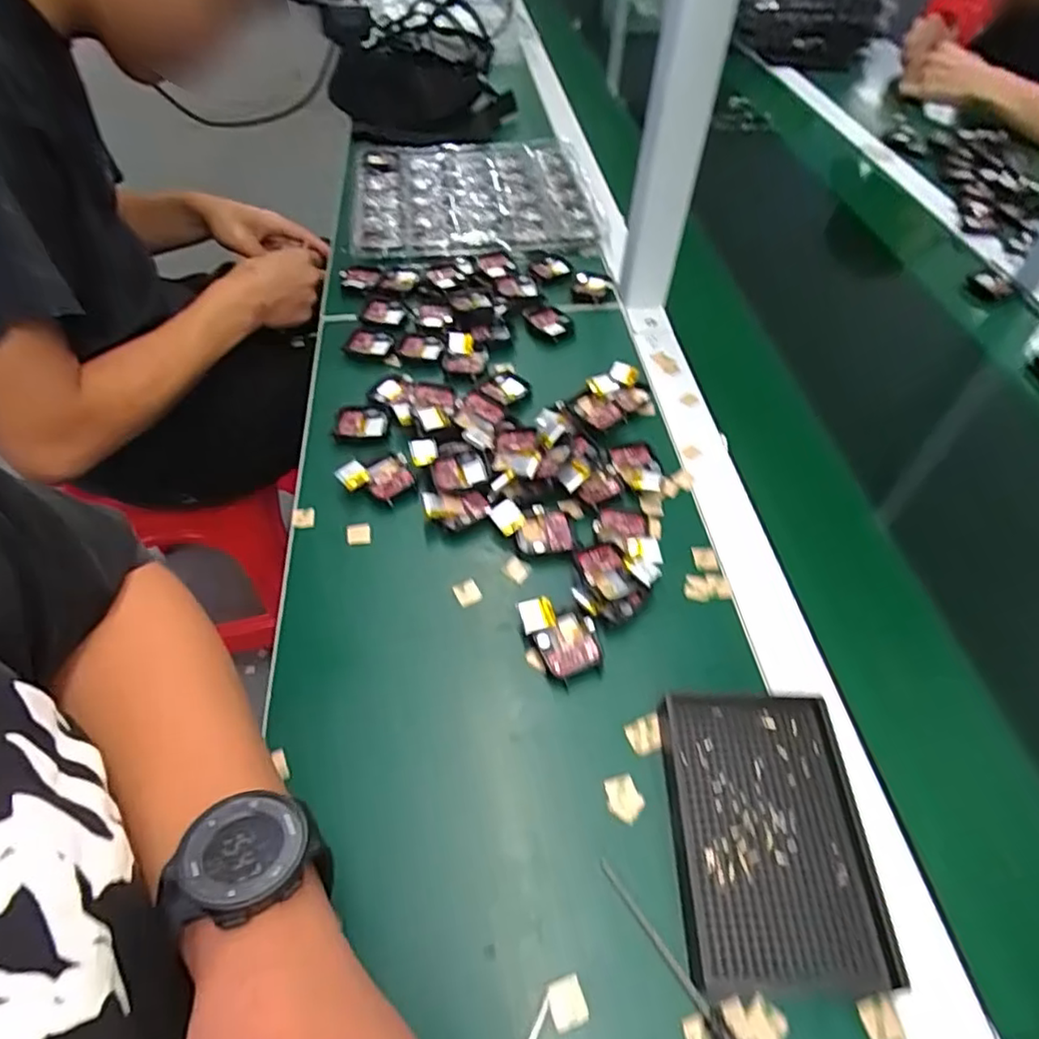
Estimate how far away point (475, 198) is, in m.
0.74
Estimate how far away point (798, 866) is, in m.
0.32
